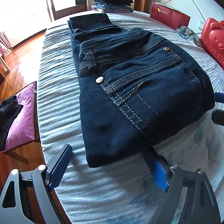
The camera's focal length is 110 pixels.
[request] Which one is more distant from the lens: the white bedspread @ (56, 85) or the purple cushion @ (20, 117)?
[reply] The purple cushion.
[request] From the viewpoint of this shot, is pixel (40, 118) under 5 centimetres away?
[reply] No.
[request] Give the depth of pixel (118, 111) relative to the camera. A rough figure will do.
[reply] 10 centimetres.
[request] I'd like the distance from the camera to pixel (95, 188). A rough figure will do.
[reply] 8 centimetres.
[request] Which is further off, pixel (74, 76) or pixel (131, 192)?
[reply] Pixel (74, 76).
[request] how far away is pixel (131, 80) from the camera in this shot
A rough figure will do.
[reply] 11 centimetres.
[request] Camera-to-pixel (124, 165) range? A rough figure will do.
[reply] 10 centimetres.
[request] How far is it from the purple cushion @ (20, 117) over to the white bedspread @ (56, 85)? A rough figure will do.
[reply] 53 centimetres.
